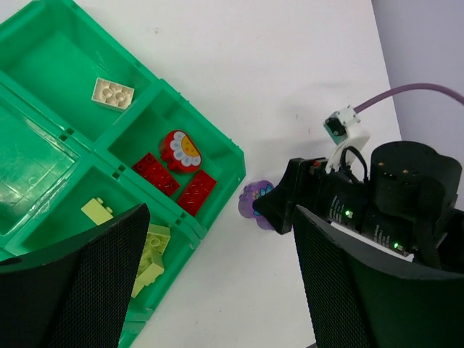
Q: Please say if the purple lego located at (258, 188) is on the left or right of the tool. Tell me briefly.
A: Should be right.
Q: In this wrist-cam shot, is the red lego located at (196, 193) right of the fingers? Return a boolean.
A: False
